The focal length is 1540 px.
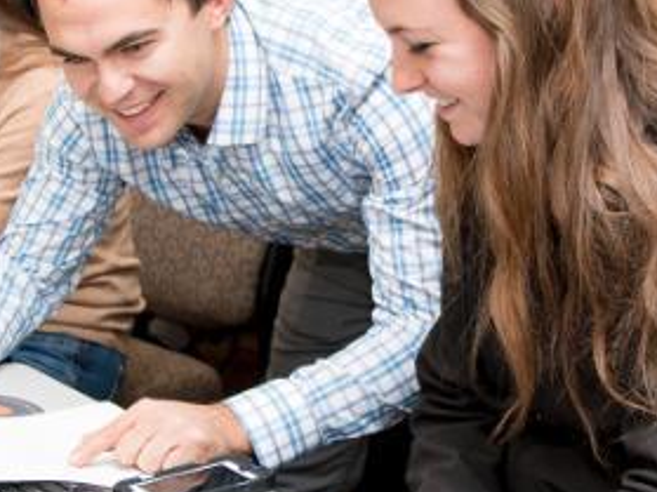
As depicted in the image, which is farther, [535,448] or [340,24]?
[340,24]

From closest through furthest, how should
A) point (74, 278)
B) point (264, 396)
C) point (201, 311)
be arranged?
point (264, 396) → point (74, 278) → point (201, 311)

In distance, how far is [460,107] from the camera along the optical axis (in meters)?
1.32

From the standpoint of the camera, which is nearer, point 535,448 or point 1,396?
point 535,448

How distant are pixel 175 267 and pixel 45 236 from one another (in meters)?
0.77

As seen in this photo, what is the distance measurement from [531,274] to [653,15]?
0.24 metres

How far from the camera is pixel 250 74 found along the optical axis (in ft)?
5.76

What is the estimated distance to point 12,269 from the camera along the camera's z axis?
6.01ft

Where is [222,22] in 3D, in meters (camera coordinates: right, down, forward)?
(-0.12, -0.26, 1.76)

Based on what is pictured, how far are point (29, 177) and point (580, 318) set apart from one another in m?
0.85

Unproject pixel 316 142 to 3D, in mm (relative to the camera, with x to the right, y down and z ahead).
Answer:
(-14, -119, 1767)

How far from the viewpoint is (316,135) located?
69.4 inches

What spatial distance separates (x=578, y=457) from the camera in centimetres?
137

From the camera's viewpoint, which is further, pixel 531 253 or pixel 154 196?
pixel 154 196

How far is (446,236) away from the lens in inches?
58.1

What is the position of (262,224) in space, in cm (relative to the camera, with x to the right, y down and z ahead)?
(-8, -3, 191)

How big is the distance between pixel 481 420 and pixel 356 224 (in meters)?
0.46

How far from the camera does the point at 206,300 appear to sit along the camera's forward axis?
102 inches

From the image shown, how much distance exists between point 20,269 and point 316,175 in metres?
0.37

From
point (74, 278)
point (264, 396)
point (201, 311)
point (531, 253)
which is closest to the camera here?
point (531, 253)

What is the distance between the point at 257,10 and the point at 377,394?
0.49 meters

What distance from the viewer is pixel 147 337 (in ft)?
8.99

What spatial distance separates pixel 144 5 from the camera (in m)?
1.64
